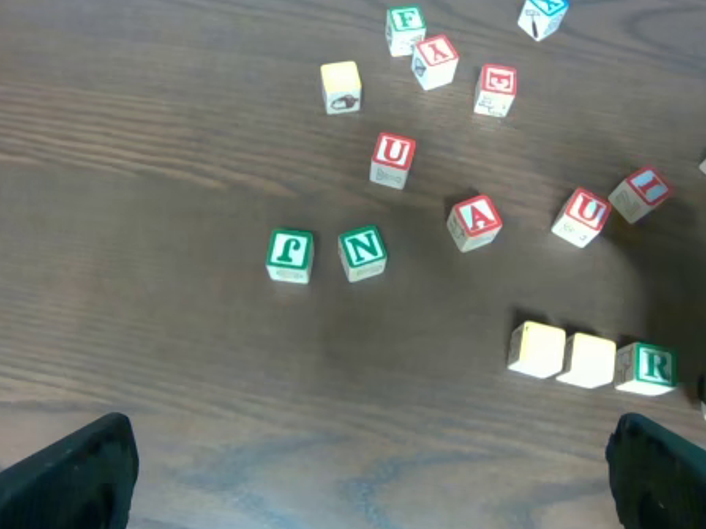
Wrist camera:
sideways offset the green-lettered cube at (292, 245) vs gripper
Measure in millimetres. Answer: 55mm to the left
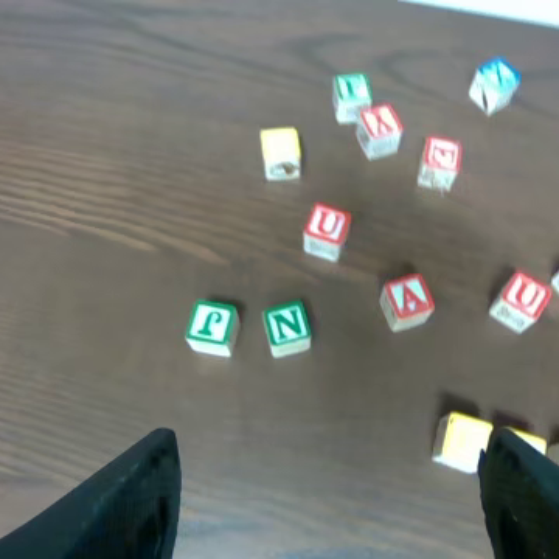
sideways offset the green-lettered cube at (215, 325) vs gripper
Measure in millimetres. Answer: 78mm to the left
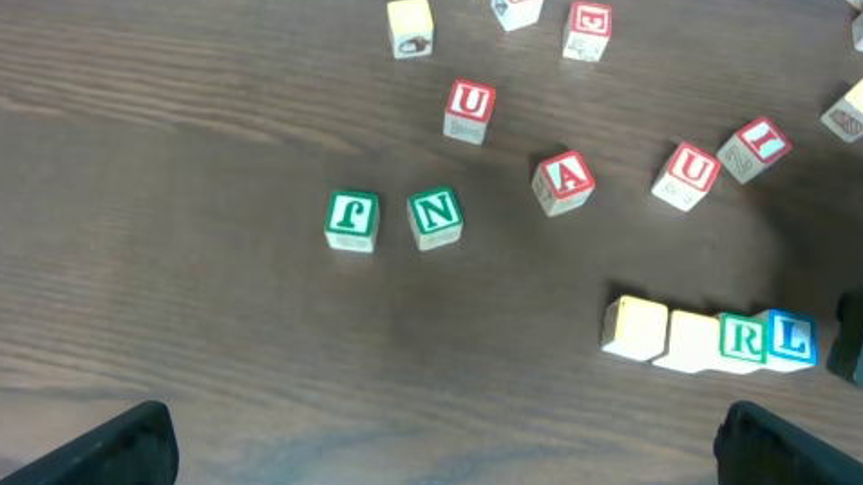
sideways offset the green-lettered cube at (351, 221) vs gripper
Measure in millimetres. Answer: 56mm to the left
